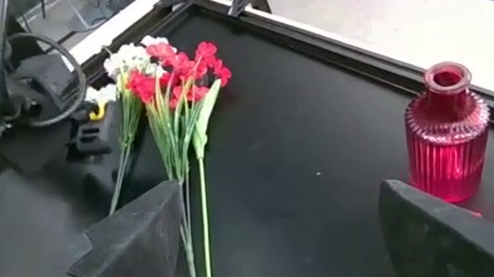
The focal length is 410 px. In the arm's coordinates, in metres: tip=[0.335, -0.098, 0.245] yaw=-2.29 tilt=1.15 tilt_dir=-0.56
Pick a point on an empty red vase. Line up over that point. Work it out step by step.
Empty red vase: pixel (448, 133)
Spot straight below the gripper: below the image
Gap right in the image ~ 0.084 m
Gap up in the image ~ 0.139 m
Image right, in the arm's axes = (cos(yaw), sin(yaw)) = (cos(-2.29), sin(-2.29)) = (-0.659, -0.752)
Image up, in the arm's axes = (-sin(yaw), cos(yaw)) = (0.752, -0.659)
Move = gap right * image right + gap up * image up = 0.084 * (-0.659, -0.752) + 0.139 * (0.752, -0.659) = (0.049, -0.155) m
Goal = tip + move = (0.335, -0.098) + (0.049, -0.155) = (0.384, -0.253) m
Length of the move = sqrt(0.049**2 + (-0.155)**2) = 0.163 m
Lined up before the move (within 0.02 m)? 0.163 >= 0.02, so no
